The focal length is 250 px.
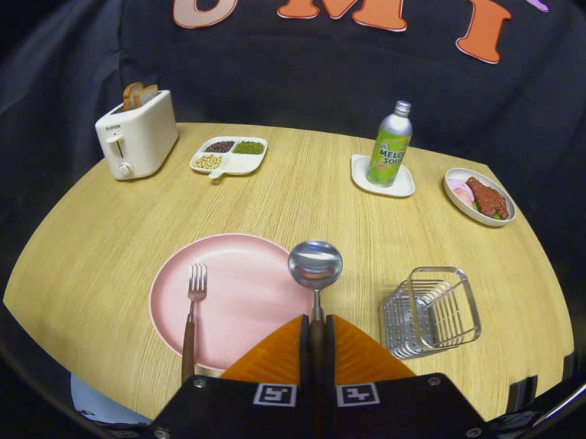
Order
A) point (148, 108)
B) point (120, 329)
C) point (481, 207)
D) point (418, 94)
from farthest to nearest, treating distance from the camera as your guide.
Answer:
point (418, 94)
point (481, 207)
point (148, 108)
point (120, 329)

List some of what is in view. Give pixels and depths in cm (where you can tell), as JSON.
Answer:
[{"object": "wire cutlery holder", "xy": [432, 311]}, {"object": "spoon", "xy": [314, 266]}, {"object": "fork", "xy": [193, 312], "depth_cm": 25.5}, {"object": "white toaster", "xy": [137, 135], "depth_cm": 38.7}, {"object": "pink plate", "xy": [240, 298], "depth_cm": 28.9}, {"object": "table", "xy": [97, 259]}]

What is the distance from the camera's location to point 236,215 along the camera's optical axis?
0.404 meters

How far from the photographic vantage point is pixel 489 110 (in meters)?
0.521

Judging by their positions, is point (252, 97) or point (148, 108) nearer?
point (148, 108)

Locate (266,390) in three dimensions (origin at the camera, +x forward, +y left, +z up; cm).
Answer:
(6.5, 1.1, -6.5)

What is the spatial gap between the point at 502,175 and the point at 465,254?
2.036 ft

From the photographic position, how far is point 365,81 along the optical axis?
57.2cm

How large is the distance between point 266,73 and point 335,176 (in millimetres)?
426

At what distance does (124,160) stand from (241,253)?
0.338m

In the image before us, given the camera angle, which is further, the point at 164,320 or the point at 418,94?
the point at 418,94

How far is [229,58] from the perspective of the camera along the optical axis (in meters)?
0.579

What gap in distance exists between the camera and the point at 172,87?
2.226ft

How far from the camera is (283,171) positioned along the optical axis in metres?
0.504

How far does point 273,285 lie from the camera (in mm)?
304

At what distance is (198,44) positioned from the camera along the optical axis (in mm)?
546

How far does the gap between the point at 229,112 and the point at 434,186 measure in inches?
25.74

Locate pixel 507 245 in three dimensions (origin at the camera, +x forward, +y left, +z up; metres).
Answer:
(0.369, -0.428, -0.064)
